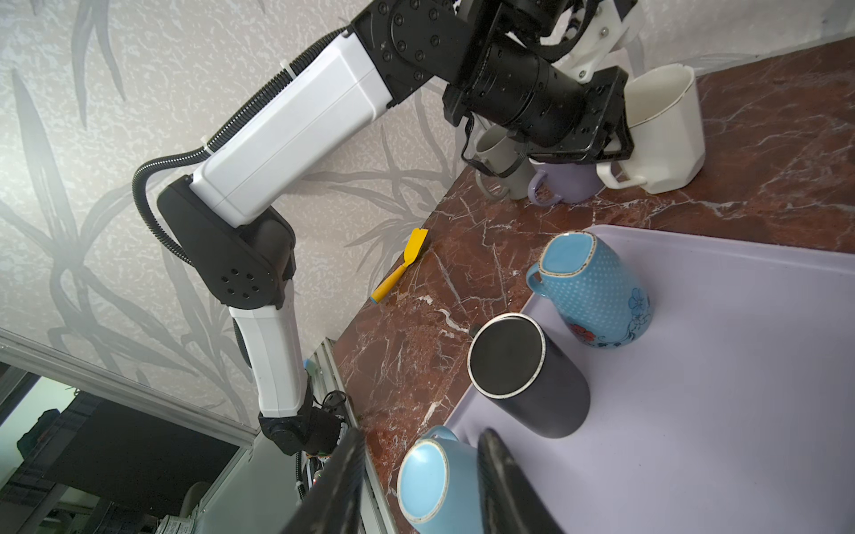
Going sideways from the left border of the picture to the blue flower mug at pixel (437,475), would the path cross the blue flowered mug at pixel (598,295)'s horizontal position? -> no
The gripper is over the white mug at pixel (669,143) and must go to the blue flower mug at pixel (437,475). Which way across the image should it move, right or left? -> left
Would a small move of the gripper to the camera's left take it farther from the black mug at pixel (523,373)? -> yes
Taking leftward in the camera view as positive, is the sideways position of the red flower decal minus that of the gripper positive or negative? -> negative
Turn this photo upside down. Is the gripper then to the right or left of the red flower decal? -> right
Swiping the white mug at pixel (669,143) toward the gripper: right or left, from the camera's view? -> left
